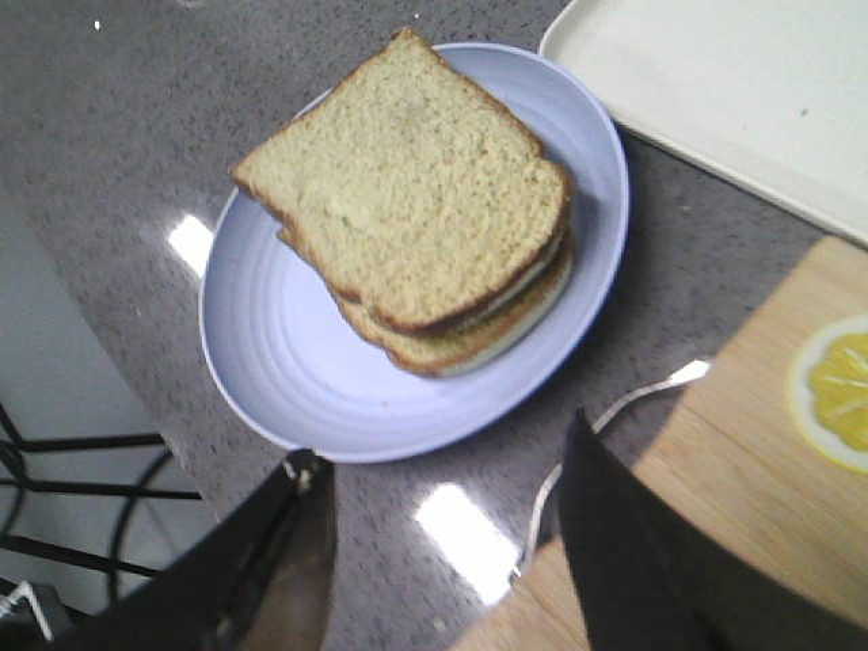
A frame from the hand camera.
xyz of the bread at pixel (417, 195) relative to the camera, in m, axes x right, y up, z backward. (-0.005, 0.048, -0.283)
